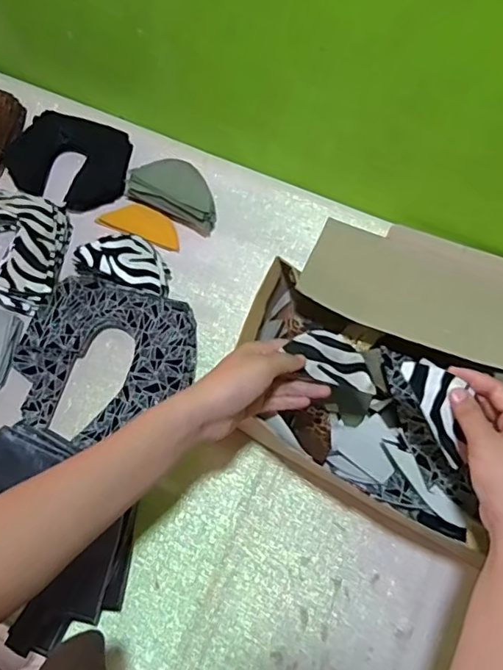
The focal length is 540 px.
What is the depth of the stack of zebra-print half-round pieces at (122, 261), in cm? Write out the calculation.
Edge pixels: (73, 250), (171, 276)
Real size ~ 12.3 cm
Size in the image = sqrt((171 - 73)**2 + (276 - 250)**2) = 101 px
Depth = focal length * real size / size in the image = 540 * 12.3 / 101 = 65.8 cm
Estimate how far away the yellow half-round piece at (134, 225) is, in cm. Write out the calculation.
Edge pixels: (97, 217), (179, 249)
Real size ~ 11.3 cm
Size in the image = sqrt((179 - 97)**2 + (249 - 217)**2) = 88 px
Depth = focal length * real size / size in the image = 540 * 11.3 / 88 = 69.3 cm
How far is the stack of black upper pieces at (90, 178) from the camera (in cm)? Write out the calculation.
Edge pixels: (4, 153), (124, 189)
Real size ~ 17.0 cm
Size in the image = sqrt((124 - 4)**2 + (189 - 153)**2) = 125 px
Depth = focal length * real size / size in the image = 540 * 17.0 / 125 = 73.4 cm
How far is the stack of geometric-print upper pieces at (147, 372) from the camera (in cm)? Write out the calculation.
Edge pixels: (12, 357), (197, 357)
Real size ~ 21.1 cm
Size in the image = 197 - 12 = 185 px
Depth = focal length * real size / size in the image = 540 * 21.1 / 185 = 61.6 cm
